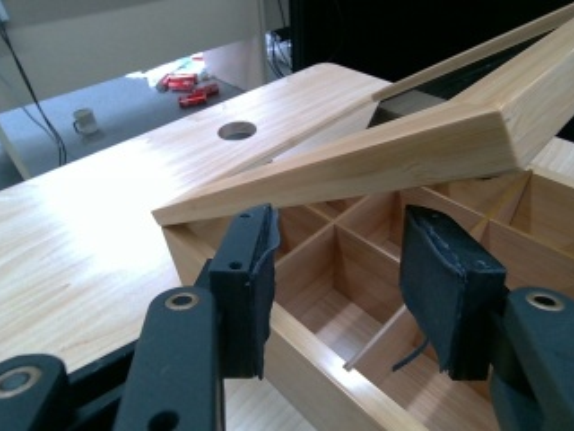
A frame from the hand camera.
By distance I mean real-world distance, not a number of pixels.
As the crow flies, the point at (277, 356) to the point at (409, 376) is 8.8 cm.
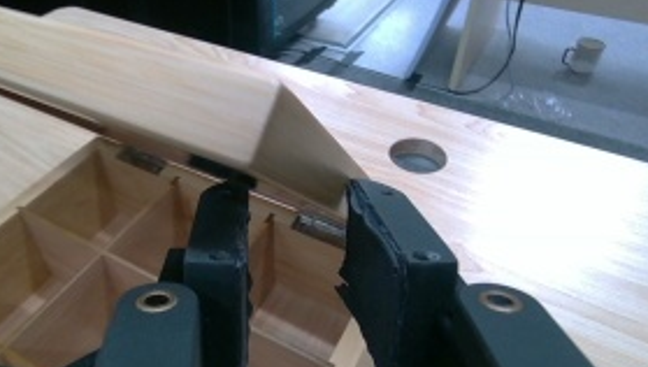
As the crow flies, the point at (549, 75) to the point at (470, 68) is 27.3 cm.
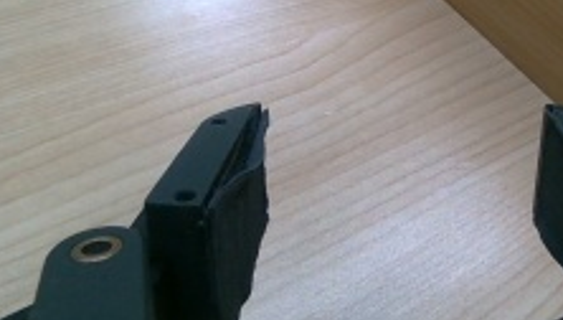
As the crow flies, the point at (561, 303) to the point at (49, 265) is 12.3 cm.
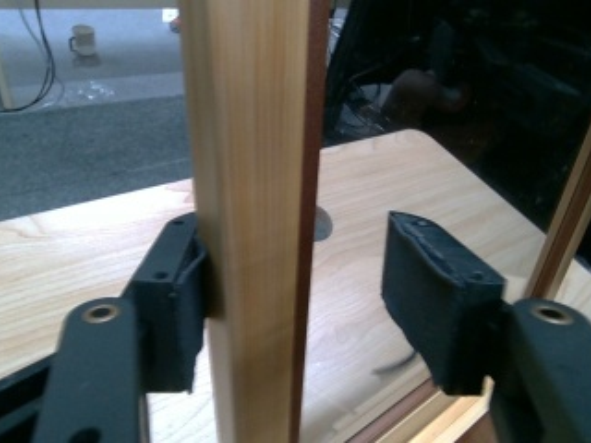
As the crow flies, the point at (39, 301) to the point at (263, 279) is 24.6 cm.
